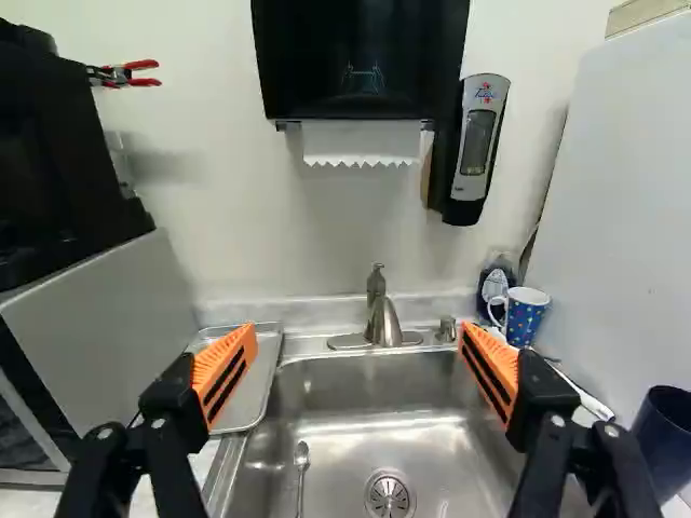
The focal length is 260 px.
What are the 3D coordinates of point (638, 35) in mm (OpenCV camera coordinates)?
(469, -389, 395)

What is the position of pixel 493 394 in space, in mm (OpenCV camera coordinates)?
(73, 66, 136)

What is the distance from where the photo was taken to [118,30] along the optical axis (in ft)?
1.58

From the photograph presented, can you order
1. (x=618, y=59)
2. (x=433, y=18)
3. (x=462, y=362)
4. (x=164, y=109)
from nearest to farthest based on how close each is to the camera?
1. (x=433, y=18)
2. (x=618, y=59)
3. (x=164, y=109)
4. (x=462, y=362)

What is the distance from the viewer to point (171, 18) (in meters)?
0.48

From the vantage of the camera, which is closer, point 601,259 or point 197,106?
point 601,259

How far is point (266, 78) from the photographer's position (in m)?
0.36

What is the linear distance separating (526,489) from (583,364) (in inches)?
24.85

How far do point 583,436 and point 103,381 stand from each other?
0.60 m

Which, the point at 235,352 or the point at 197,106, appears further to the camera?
the point at 197,106

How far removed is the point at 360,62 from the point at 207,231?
1.696 feet

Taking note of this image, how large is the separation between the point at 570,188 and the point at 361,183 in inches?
18.23

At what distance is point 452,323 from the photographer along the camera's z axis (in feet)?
2.24

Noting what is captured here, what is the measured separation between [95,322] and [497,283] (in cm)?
83.9

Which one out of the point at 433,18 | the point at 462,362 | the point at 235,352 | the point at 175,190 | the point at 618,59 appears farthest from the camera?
the point at 462,362

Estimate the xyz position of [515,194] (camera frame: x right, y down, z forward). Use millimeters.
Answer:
(418, -195, 672)

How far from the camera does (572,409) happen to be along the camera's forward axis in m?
0.11

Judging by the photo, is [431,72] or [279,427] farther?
[279,427]

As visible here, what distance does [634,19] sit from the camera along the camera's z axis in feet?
1.33

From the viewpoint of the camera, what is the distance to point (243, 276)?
0.71 meters

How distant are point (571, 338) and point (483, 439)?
1.048 ft

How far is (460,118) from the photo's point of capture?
1.686 ft

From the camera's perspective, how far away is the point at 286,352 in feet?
2.20
